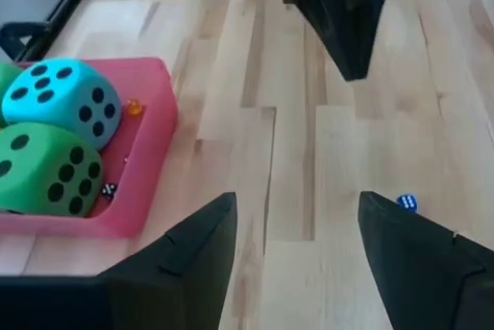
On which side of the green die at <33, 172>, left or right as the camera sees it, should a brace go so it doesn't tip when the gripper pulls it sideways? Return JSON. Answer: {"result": "right"}
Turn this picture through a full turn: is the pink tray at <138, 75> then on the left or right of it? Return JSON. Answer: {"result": "left"}
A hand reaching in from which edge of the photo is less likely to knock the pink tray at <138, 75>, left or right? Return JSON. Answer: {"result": "right"}
